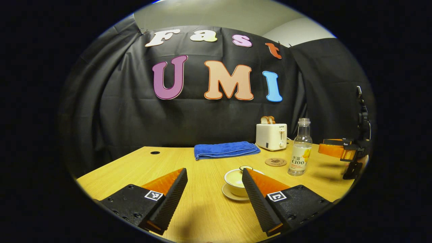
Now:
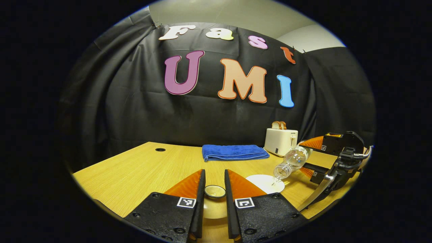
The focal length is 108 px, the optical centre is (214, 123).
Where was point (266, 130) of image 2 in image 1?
[255, 125]
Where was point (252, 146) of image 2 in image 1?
[243, 143]
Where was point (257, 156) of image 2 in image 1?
[247, 152]
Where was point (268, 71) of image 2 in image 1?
[253, 69]
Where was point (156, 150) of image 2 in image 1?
[151, 153]
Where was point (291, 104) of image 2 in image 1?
[279, 99]
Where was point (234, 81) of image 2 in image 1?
[219, 81]
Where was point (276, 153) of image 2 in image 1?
[266, 147]
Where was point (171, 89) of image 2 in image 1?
[161, 94]
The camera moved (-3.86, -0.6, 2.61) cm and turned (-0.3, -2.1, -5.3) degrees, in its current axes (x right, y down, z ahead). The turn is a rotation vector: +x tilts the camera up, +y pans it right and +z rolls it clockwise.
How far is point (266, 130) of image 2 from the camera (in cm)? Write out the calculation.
Same point in image 1: (255, 125)
Lens distortion: small
Corrected for the turn = (255, 125) rotated by (0.3, 2.1, 5.3) degrees = (259, 128)
Parallax in x = 259 - 266 = -7 px, too small to triangulate
Depth by eye ≈ 66.3 cm
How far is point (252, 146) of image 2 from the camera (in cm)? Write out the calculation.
Same point in image 1: (243, 143)
Lens distortion: too large to triangulate
Depth by eye ≈ 59.9 cm
